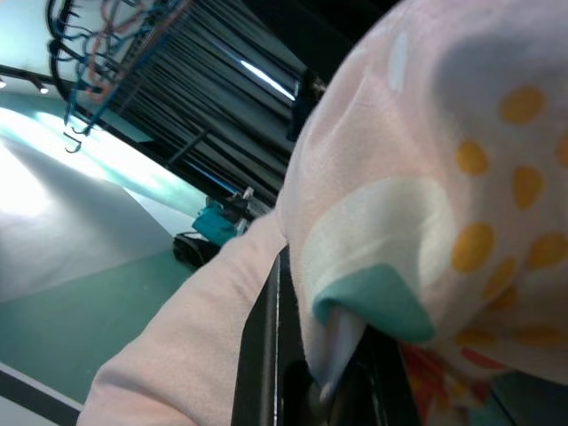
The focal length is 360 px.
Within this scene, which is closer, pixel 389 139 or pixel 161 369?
pixel 389 139

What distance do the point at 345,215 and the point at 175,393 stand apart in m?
0.080

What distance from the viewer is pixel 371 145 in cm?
6.3

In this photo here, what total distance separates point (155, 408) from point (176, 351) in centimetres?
1.7

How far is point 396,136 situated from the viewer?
63mm

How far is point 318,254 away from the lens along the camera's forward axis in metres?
0.063

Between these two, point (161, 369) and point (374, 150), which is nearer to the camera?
point (374, 150)

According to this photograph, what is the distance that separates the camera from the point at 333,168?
64mm

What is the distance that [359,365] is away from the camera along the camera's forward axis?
64 mm

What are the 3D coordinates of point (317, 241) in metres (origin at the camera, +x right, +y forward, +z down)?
(0.005, 0.063, 0.006)

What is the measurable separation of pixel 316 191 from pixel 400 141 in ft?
0.056

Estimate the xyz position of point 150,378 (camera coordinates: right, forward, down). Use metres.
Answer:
(-0.041, 0.108, 0.051)

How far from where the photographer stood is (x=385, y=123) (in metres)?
0.065

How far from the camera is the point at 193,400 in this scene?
0.339ft

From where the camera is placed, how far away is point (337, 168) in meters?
0.063

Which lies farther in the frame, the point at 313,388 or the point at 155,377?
the point at 155,377

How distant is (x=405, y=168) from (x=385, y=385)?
3.7 centimetres

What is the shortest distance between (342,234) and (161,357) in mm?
84

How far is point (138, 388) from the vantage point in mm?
108

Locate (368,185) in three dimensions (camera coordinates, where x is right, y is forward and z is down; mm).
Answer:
(14, 61, -4)
